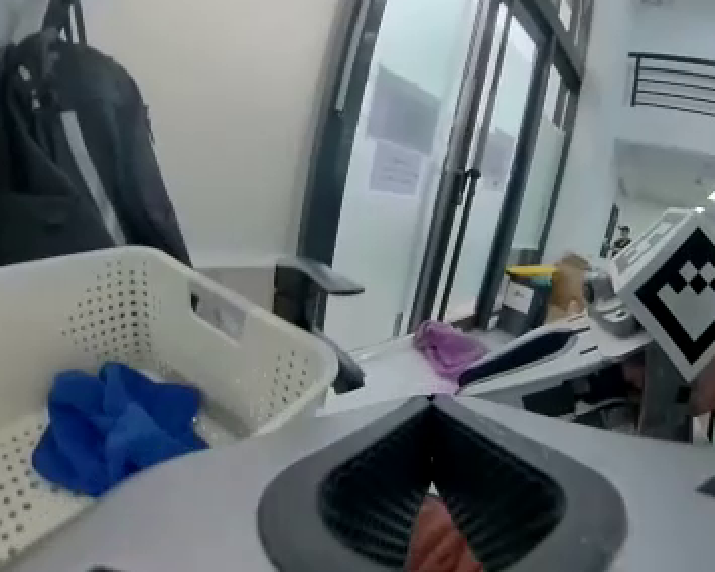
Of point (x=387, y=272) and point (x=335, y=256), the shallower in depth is point (x=335, y=256).
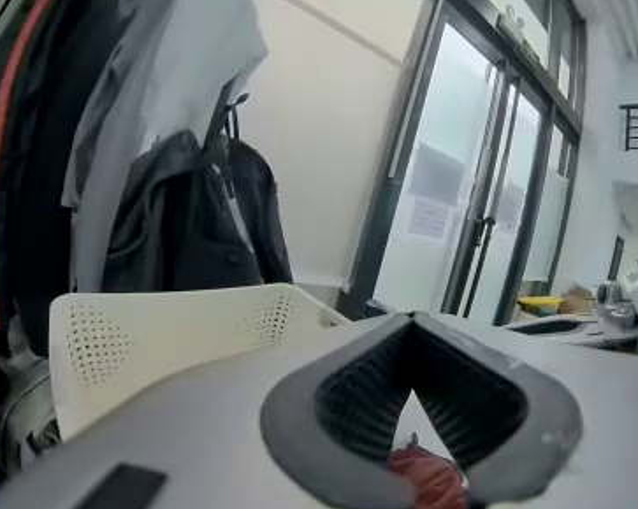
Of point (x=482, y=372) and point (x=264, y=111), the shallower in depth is point (x=482, y=372).
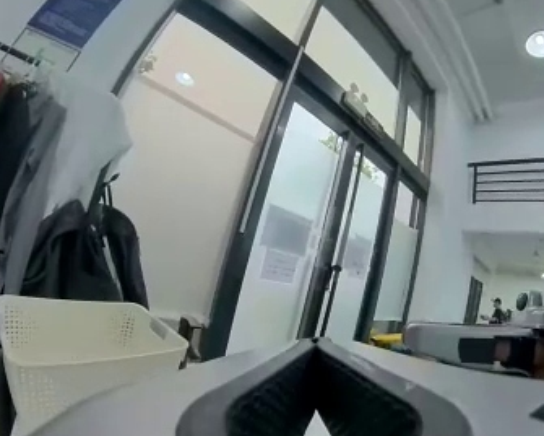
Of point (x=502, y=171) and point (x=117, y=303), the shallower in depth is point (x=117, y=303).
